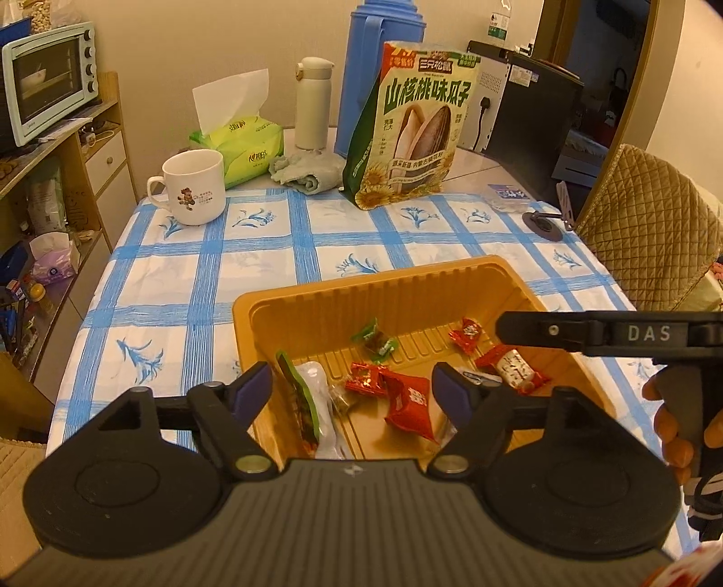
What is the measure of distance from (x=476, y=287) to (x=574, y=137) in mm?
3770

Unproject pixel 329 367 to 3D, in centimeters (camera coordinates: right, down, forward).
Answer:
(-2.1, 7.3, 29.5)

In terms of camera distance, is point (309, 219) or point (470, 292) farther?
point (309, 219)

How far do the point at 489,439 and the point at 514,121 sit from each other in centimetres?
102.7

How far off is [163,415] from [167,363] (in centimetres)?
22.5

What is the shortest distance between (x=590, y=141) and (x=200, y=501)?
4.429 m

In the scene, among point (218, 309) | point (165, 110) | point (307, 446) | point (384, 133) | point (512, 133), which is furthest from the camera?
point (165, 110)

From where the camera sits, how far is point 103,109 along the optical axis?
0.760m

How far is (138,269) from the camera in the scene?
35.2cm

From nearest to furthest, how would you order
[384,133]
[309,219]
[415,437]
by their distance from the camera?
1. [415,437]
2. [384,133]
3. [309,219]

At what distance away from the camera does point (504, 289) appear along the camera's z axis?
32.4cm

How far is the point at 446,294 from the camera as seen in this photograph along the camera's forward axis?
1.071 feet

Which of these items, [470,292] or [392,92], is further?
[392,92]

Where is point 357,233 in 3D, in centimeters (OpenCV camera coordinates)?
(0.7, -7.0, 44.8)

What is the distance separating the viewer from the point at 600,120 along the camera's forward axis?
10.515 feet

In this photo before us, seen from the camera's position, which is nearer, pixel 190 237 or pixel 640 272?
pixel 190 237

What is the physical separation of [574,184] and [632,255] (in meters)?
2.956

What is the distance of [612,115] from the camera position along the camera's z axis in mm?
3164

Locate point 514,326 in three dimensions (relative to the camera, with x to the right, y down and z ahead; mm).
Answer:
(88, 22, 167)

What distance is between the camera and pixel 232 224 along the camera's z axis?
1.422 feet

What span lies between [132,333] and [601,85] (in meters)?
5.108

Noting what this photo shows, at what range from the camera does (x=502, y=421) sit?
0.074 meters

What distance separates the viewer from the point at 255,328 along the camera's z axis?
0.251 metres
